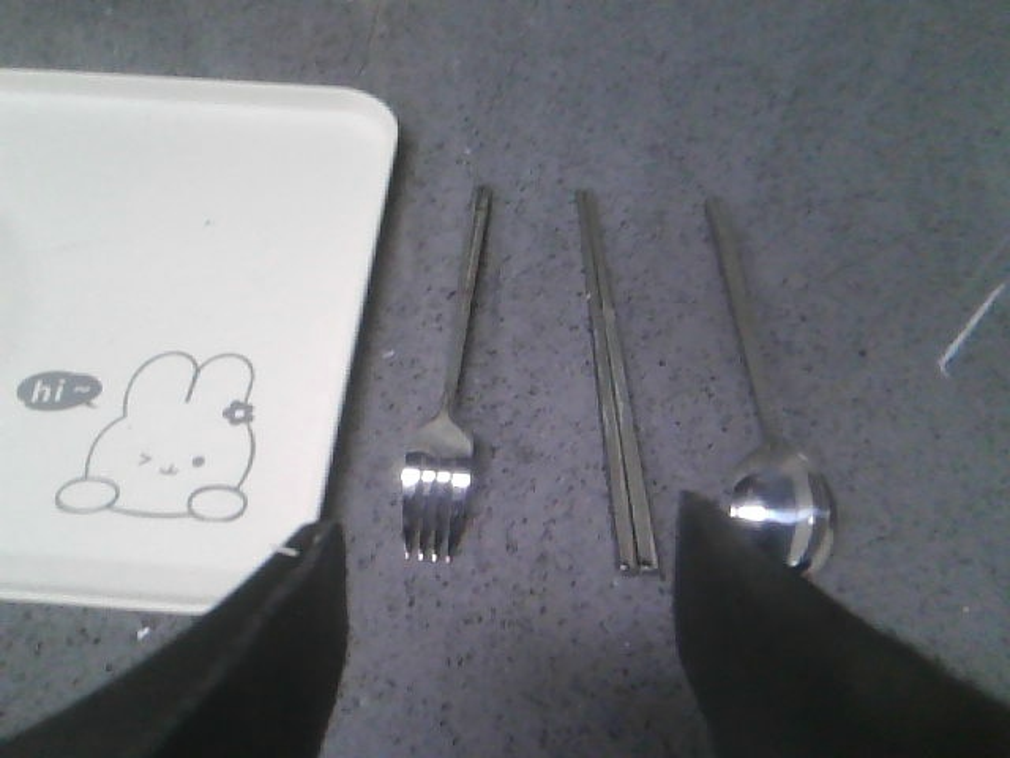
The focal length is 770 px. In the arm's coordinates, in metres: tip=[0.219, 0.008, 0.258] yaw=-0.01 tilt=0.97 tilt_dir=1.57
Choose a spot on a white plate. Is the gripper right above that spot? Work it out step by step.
White plate: at (191, 221)
Going straight down, the gripper lands at: (532, 748)
Offset right in the picture ≈ -0.148 m
Offset up in the picture ≈ 0.219 m
Picture right, in the arm's axes = (cos(yaw), sin(yaw)) = (cos(-0.01), sin(-0.01)) = (1.000, -0.010)
Picture up, in the arm's axes = (-sin(yaw), cos(yaw)) = (0.010, 1.000)
Move = offset right × picture right + offset up × picture up = -0.148 × (1.000, -0.010) + 0.219 × (0.010, 1.000) = (-0.146, 0.220) m
Target = tip + move = (0.219, 0.008) + (-0.146, 0.220) = (0.073, 0.228) m
Length of the move = √((-0.146)² + 0.220²) = 0.264 m
Lined up (within 0.02 m)? 0.264 ≥ 0.02, so no
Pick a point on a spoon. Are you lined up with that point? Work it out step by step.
Spoon: at (783, 504)
Going straight down, the gripper lands at: (532, 748)
Offset right in the picture ≈ 0.094 m
Offset up in the picture ≈ 0.079 m
Picture right, in the arm's axes = (cos(yaw), sin(yaw)) = (cos(-0.01), sin(-0.01)) = (1.000, -0.010)
Picture up, in the arm's axes = (-sin(yaw), cos(yaw)) = (0.010, 1.000)
Move = offset right × picture right + offset up × picture up = 0.094 × (1.000, -0.010) + 0.079 × (0.010, 1.000) = (0.095, 0.078) m
Target = tip + move = (0.219, 0.008) + (0.095, 0.078) = (0.314, 0.086) m
Length of the move = √(0.095² + 0.078²) = 0.123 m
Lined up (within 0.02 m)? 0.123 ≥ 0.02, so no
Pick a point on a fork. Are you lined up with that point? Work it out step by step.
Fork: at (436, 477)
Going straight down, the gripper lands at: (532, 748)
Offset right in the picture ≈ -0.032 m
Offset up in the picture ≈ 0.089 m
Picture right, in the arm's axes = (cos(yaw), sin(yaw)) = (cos(-0.01), sin(-0.01)) = (1.000, -0.010)
Picture up, in the arm's axes = (-sin(yaw), cos(yaw)) = (0.010, 1.000)
Move = offset right × picture right + offset up × picture up = -0.032 × (1.000, -0.010) + 0.089 × (0.010, 1.000) = (-0.031, 0.089) m
Target = tip + move = (0.219, 0.008) + (-0.031, 0.089) = (0.188, 0.097) m
Length of the move = √((-0.031)² + 0.089²) = 0.094 m
Lined up (within 0.02 m)? 0.094 ≥ 0.02, so no
